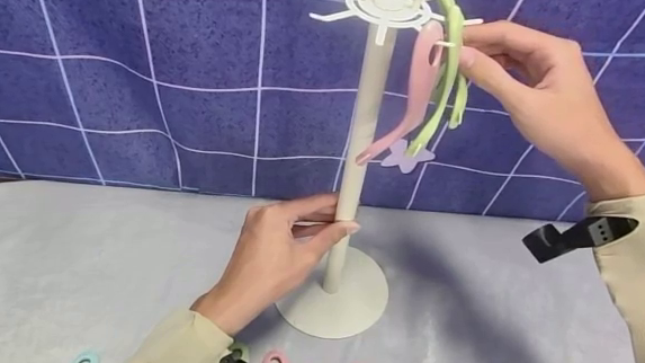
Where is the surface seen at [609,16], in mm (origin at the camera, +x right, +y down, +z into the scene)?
(233, -148, 438)

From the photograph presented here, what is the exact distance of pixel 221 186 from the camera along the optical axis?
2.264 ft

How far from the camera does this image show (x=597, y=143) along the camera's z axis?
1.180 ft

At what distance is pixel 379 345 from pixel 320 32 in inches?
14.43

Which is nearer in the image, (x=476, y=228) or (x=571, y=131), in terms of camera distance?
(x=571, y=131)

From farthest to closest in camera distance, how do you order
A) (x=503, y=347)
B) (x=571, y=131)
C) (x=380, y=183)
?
(x=380, y=183)
(x=503, y=347)
(x=571, y=131)

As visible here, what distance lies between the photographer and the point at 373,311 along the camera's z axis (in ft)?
2.00

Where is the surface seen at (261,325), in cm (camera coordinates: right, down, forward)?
(-6.7, 17.6, 58.9)

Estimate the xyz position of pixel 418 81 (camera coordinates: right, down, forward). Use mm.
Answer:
(57, -66, 323)

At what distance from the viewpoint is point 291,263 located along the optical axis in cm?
46.4

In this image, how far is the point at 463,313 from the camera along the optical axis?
0.62 m

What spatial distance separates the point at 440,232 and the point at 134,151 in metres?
0.40

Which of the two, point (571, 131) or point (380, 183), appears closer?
point (571, 131)

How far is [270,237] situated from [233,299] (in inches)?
2.54

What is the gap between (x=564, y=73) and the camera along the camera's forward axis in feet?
1.20

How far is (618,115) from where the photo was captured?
0.53 metres

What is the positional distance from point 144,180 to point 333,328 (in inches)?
12.51

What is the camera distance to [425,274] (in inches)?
25.52

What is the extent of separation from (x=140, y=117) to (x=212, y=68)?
0.482 ft

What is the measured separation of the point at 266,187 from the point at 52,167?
27.8 centimetres

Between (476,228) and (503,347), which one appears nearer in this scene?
(503,347)

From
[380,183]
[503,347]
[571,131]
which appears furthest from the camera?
[380,183]

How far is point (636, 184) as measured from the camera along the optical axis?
36.2cm
